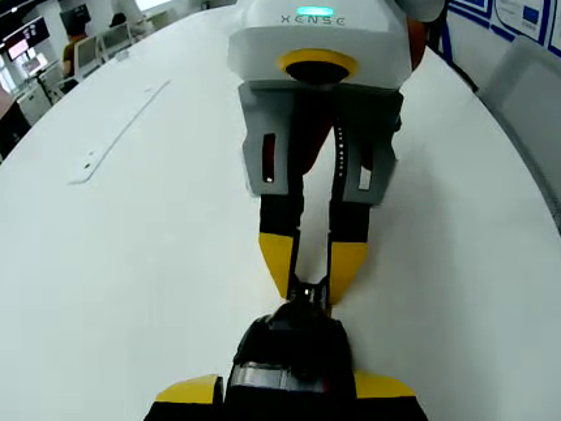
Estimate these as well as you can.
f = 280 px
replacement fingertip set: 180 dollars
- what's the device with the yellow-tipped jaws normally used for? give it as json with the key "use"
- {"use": "gripping and holding objects"}
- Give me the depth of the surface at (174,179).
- approx. 28.5 cm
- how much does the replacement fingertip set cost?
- it costs 180 dollars.
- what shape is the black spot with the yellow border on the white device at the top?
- it looks like an oval.
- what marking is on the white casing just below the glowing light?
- the word "xense"
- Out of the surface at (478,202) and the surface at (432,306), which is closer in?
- the surface at (432,306)
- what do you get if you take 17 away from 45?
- 45 minus 17 is 28.
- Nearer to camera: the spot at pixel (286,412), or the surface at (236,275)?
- the spot at pixel (286,412)
